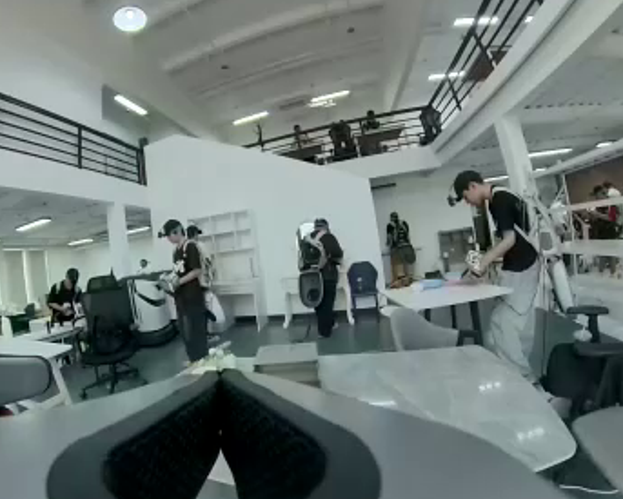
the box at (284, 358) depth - 102 centimeters
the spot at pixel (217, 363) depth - 100 centimeters
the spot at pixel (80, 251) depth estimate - 520 centimeters
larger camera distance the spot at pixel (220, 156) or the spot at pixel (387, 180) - The spot at pixel (387, 180)
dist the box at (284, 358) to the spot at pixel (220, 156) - 405 centimeters
